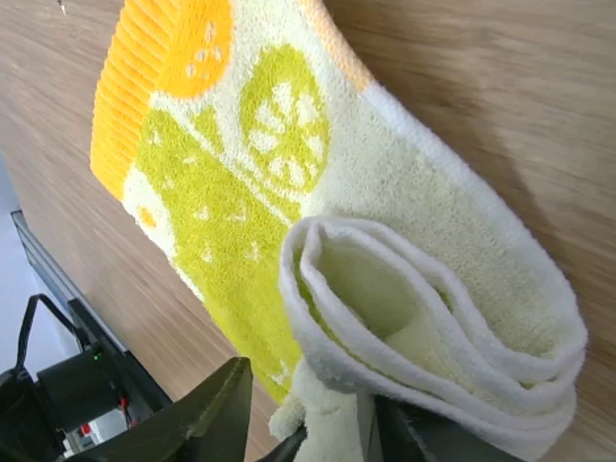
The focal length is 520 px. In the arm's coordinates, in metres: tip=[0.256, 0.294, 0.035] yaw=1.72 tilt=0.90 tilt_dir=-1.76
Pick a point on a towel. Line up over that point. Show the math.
Towel: pixel (242, 125)
Going straight down, the gripper lands at: (366, 333)
Error right in the image ≈ -0.032 m
Error up in the image ≈ 0.061 m
Image right, in the arm's axes = (cos(yaw), sin(yaw)) = (cos(1.72), sin(1.72)) = (-0.149, 0.989)
Image up, in the arm's axes = (-sin(yaw), cos(yaw)) = (-0.989, -0.149)
Move = error right × image right + error up × image up = -0.032 × (-0.149, 0.989) + 0.061 × (-0.989, -0.149) = (-0.056, -0.041) m
Goal = tip + move = (0.256, 0.294) + (-0.056, -0.041) = (0.200, 0.253) m
Length of the move = √((-0.056)² + (-0.041)²) = 0.069 m
Lined up before moving (within 0.02 m)? 0.069 ≥ 0.02, so no
